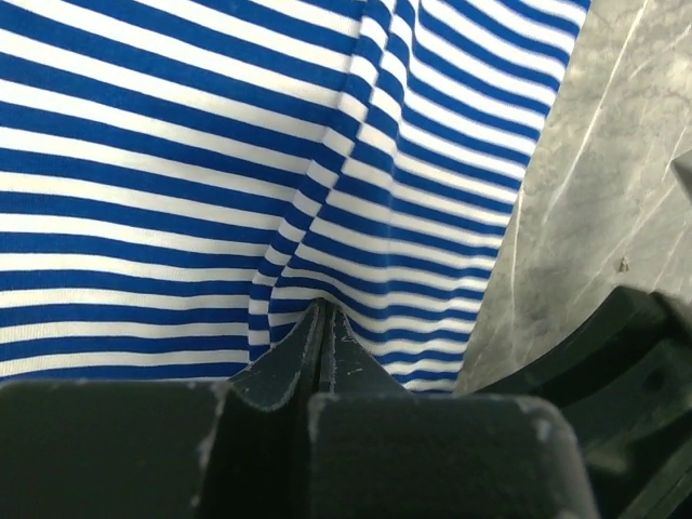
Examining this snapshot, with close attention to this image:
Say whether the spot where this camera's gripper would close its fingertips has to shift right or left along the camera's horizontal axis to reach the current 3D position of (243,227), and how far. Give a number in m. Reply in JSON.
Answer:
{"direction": "left", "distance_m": 0.025}

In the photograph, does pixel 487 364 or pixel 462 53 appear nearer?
pixel 462 53

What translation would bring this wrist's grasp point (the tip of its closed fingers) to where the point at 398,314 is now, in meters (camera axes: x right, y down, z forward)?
(0.027, 0.003, 0.018)

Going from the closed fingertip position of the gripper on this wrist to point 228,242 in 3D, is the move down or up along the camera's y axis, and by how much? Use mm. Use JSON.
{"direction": "up", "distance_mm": 24}

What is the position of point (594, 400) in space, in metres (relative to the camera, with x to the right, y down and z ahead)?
(0.079, 0.044, 0.132)

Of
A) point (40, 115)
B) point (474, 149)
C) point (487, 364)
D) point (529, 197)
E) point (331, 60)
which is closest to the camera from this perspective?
point (40, 115)

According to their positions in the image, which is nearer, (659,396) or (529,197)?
(659,396)

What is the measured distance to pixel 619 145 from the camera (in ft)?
0.67

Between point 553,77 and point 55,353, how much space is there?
0.19 meters

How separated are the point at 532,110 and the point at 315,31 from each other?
0.303ft

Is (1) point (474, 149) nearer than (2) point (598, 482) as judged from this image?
No

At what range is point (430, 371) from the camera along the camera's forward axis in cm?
18.4

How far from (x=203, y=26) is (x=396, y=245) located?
9.2 centimetres

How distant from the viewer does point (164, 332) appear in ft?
0.43

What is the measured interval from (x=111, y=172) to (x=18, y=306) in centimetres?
4.3

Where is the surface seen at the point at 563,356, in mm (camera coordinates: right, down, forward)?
(82, 35, 157)

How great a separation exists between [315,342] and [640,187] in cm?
21.2

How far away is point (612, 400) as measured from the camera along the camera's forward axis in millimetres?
126

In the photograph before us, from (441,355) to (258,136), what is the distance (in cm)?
11.9

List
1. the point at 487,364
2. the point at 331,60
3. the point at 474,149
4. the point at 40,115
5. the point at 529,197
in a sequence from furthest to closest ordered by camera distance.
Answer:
the point at 487,364 → the point at 529,197 → the point at 474,149 → the point at 331,60 → the point at 40,115

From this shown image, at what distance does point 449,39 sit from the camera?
0.14 m

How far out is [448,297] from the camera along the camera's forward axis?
0.575 feet

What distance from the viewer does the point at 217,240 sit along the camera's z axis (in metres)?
0.13

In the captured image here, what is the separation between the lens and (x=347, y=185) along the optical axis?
5.34 inches

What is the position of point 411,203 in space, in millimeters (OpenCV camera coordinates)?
(24, -21, 154)

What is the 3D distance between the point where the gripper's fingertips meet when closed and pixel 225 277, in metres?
0.04

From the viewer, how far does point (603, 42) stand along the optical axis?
0.18 metres
